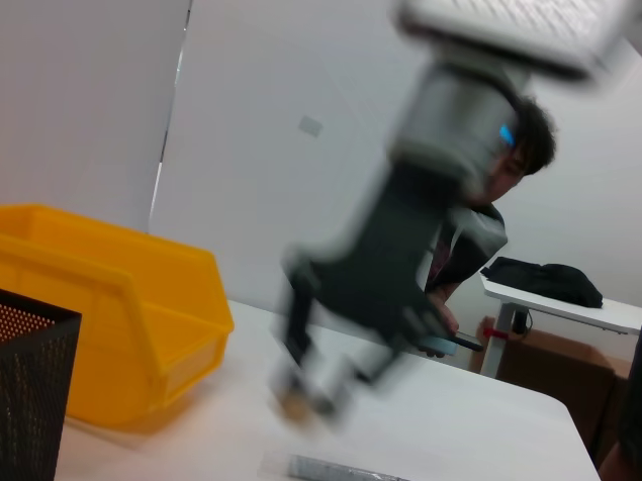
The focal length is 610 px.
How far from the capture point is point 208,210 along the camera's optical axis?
0.87m

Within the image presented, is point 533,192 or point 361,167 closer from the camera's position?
point 361,167

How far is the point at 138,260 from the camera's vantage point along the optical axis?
21.92 inches

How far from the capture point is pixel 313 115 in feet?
2.76

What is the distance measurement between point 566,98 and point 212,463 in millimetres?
2593

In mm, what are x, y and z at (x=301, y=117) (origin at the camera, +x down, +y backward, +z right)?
(-168, -843, -26)

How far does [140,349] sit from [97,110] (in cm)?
38.0

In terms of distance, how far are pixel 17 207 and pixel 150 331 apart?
0.732 feet

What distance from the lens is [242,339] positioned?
715 millimetres

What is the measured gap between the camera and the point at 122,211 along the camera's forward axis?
0.82m

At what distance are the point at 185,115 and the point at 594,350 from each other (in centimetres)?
255.7

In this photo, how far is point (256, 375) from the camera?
61.4 centimetres

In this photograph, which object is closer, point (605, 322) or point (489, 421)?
point (489, 421)

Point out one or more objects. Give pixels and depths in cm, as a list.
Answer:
- yellow bin (110, 312): 42.3 cm

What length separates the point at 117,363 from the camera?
0.43m

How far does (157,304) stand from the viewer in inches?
21.86

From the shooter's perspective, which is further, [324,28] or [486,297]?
[486,297]

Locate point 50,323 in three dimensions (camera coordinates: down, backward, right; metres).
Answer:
(0.047, -0.350, -0.153)
